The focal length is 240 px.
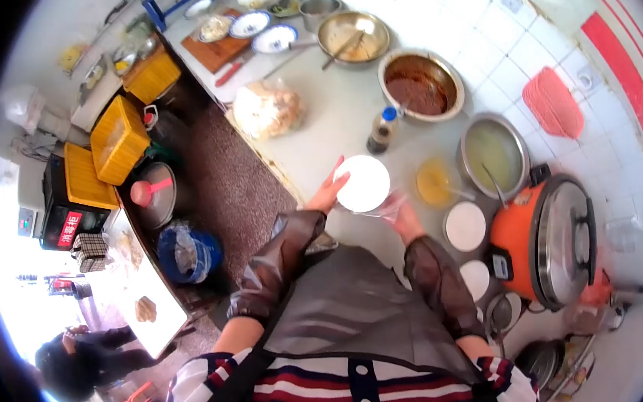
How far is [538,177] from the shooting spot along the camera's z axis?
43.8 cm

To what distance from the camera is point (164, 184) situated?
44.59 inches

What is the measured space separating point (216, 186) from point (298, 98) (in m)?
1.071

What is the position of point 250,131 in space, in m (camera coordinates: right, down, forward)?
(-0.210, -0.198, 0.643)

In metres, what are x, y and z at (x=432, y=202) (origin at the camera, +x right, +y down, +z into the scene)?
(0.301, 0.006, 0.594)

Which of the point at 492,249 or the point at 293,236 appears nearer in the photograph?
the point at 293,236

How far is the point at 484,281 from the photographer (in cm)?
55.1

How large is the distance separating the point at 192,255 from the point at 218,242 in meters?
0.248

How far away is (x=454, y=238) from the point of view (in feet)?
1.845

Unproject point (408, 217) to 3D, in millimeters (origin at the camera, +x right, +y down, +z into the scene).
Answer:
(193, 37, 500)

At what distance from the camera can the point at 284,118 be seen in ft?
2.030

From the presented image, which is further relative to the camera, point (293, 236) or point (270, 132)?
point (270, 132)

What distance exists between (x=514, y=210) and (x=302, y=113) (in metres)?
0.667

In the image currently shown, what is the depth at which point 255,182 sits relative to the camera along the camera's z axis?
147.7cm

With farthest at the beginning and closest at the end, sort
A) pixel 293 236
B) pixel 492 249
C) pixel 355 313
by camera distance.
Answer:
pixel 492 249 > pixel 293 236 > pixel 355 313

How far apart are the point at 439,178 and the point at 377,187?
0.941 ft

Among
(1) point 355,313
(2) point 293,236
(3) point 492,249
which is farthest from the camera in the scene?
(3) point 492,249

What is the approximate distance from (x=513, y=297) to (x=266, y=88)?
3.417 ft

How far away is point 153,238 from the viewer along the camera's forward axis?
1.098 metres

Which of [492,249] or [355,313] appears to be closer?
[355,313]

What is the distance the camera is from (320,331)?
0.766 ft

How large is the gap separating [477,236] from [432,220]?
151 millimetres

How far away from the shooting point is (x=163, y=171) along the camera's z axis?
116.0 cm
